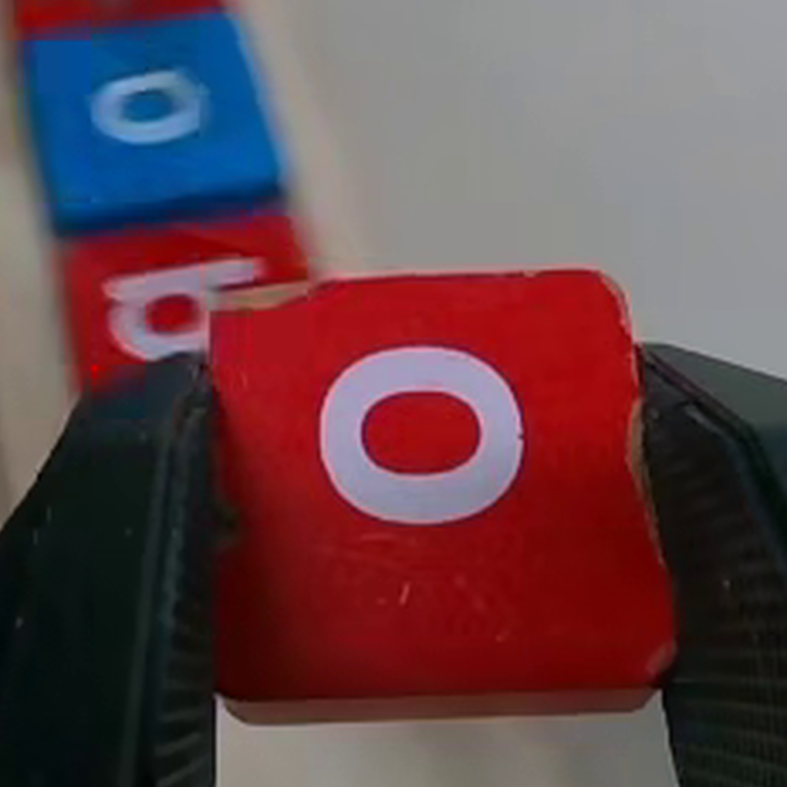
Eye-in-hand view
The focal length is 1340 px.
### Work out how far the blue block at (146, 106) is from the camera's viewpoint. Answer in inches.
7.2 in.

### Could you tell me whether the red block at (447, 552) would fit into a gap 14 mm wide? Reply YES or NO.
NO.

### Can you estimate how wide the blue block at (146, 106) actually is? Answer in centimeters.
3.1 cm.

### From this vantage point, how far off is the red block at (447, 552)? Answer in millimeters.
88 mm.

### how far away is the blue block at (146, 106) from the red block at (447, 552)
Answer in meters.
0.108 m.

